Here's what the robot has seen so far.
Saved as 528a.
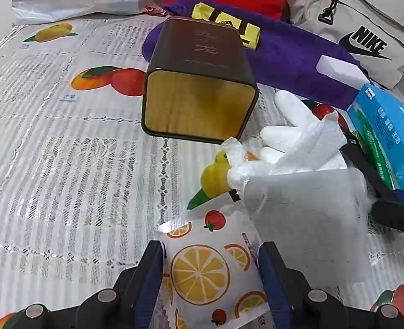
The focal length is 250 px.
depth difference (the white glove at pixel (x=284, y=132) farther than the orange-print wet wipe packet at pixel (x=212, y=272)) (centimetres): 6.4
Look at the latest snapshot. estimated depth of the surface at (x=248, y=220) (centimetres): 12.3
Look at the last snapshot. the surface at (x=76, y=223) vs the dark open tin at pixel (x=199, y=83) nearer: surface at (x=76, y=223)
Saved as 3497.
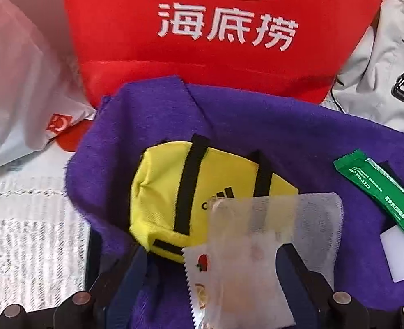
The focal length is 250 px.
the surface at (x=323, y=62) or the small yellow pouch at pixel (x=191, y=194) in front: small yellow pouch at pixel (x=191, y=194)
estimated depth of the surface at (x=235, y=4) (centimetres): 13.9
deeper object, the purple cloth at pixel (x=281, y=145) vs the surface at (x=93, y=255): purple cloth at pixel (x=281, y=145)
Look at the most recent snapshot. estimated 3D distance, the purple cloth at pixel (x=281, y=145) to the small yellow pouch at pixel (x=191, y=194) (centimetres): 10.3
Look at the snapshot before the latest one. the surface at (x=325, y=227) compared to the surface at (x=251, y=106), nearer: surface at (x=325, y=227)
